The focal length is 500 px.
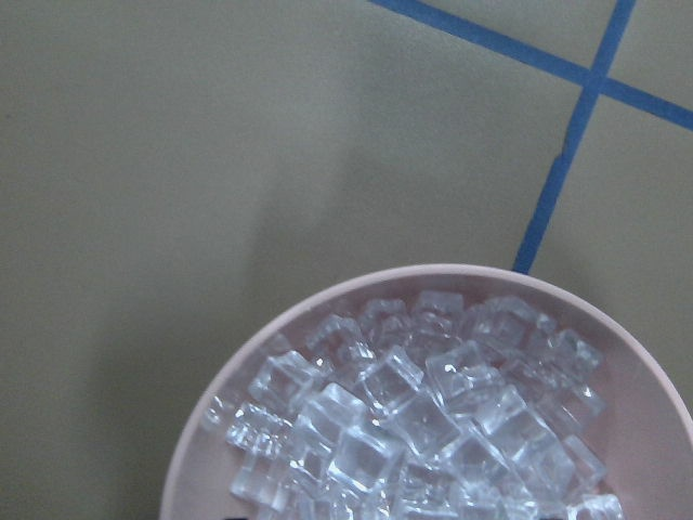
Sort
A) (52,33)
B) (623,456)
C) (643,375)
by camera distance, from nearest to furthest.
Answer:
(643,375) < (623,456) < (52,33)

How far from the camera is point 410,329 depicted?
0.231m

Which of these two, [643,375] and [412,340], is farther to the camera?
[412,340]

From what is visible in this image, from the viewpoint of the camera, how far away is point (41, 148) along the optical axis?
0.883 feet

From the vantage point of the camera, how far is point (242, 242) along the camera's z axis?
27.3cm

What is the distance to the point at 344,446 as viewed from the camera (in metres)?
0.218

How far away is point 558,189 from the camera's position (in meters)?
0.278

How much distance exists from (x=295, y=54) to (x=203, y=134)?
0.066 meters

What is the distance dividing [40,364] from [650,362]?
292 mm

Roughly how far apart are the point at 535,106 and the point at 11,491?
1.170ft

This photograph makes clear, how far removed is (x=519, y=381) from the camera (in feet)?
0.745

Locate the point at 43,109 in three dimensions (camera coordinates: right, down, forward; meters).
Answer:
(-0.164, -0.080, 0.269)

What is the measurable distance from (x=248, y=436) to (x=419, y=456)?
0.252ft

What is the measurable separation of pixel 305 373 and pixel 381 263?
0.078 m

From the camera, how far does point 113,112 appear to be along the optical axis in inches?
10.62

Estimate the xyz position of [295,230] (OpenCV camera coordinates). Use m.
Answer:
(-0.029, -0.015, 0.274)

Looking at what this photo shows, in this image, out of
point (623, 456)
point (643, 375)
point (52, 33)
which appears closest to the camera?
point (643, 375)

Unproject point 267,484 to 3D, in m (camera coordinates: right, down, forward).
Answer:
(-0.037, 0.105, 0.232)

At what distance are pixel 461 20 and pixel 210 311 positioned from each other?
0.690 ft

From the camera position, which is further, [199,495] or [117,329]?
[117,329]

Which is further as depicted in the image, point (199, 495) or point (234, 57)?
point (234, 57)

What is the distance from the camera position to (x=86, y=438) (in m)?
0.272

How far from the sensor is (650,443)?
205 millimetres
